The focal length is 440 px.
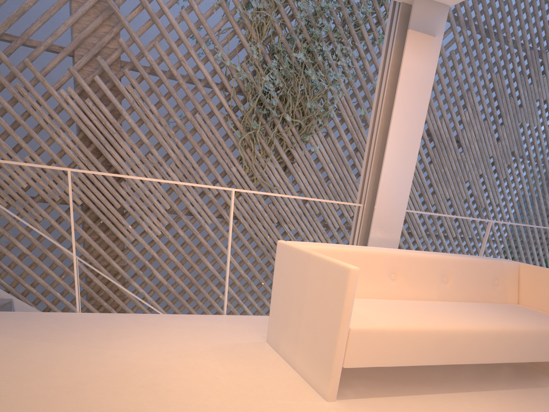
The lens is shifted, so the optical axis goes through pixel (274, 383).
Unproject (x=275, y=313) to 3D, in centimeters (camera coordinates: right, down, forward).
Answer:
(0, -23, 147)

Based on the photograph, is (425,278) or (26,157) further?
(26,157)

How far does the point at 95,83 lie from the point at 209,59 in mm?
698

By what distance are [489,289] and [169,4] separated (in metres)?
2.46

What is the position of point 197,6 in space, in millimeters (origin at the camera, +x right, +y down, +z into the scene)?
(-446, -2168, 2540)

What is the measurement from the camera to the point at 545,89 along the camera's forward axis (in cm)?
391

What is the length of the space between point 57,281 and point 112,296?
338 mm

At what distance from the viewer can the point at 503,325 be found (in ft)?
4.25

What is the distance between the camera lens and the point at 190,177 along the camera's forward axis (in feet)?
9.47

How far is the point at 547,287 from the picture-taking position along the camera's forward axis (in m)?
1.59

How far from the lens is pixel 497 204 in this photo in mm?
4285

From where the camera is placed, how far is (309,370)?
49.2 inches

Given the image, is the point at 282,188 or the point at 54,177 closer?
the point at 54,177

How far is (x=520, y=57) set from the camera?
12.0 feet

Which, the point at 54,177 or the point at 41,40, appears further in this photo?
the point at 41,40

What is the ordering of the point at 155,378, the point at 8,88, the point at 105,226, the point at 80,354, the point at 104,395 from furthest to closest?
the point at 105,226
the point at 8,88
the point at 80,354
the point at 155,378
the point at 104,395

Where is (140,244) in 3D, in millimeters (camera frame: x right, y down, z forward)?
(-1313, -1359, 4311)

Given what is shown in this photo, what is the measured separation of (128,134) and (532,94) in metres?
3.51

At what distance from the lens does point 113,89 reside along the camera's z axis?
2595mm

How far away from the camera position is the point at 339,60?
3.07 meters

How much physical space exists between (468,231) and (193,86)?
9.30ft

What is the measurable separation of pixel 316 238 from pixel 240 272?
2.23 ft

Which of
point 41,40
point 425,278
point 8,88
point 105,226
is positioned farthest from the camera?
point 41,40
